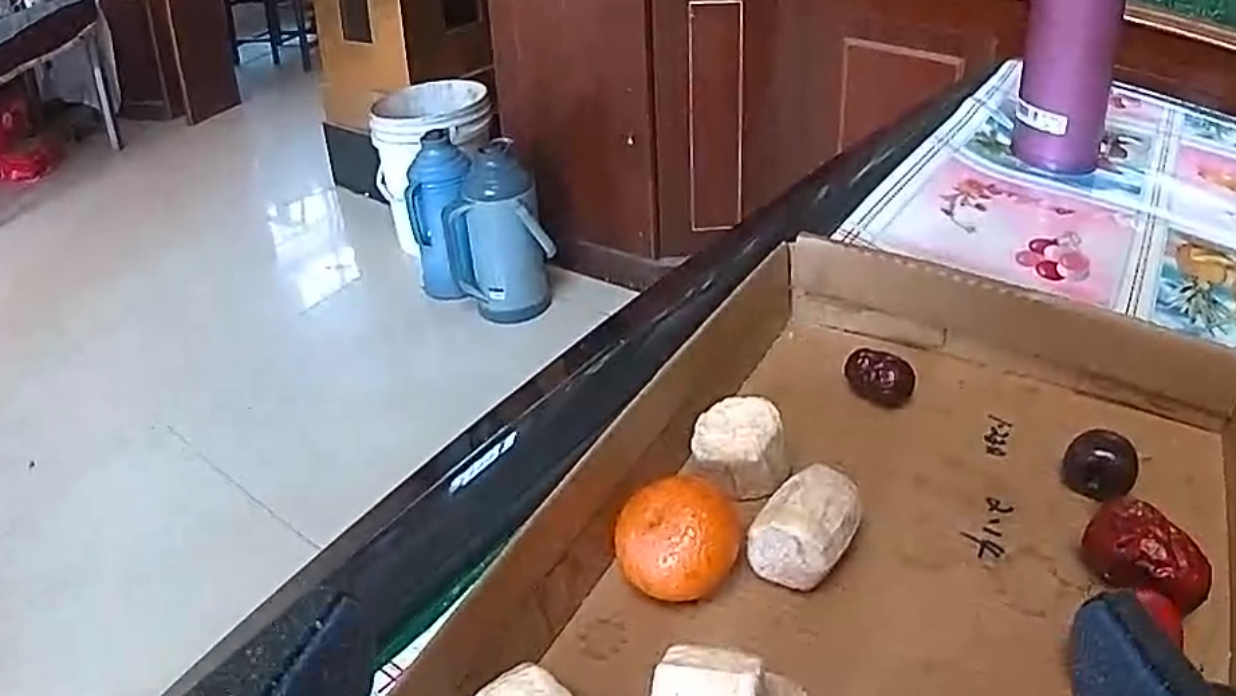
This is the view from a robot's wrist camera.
1. Please work out how wide the pale chunk at (806, 529) is. In centimetres, please.
2.6 centimetres
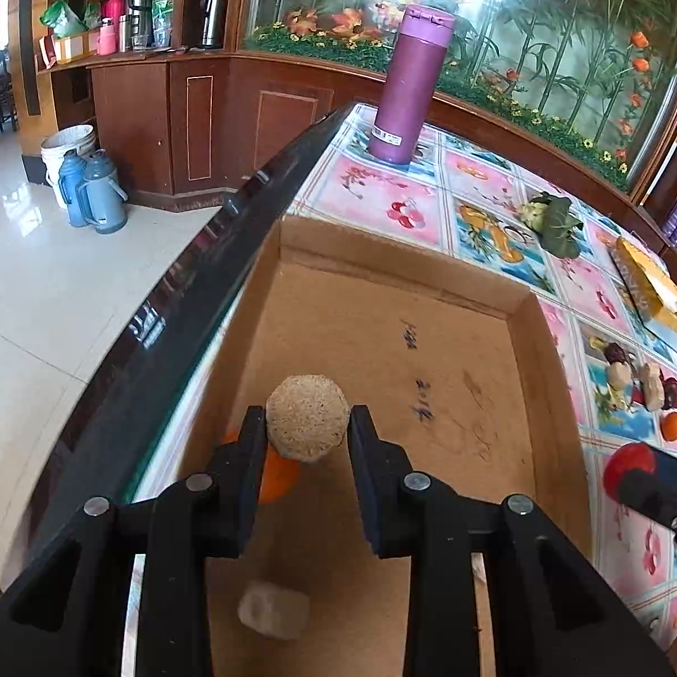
2. Please work out how wide the tan ball at (308, 412) is. In centimetres, please.
2.7 centimetres
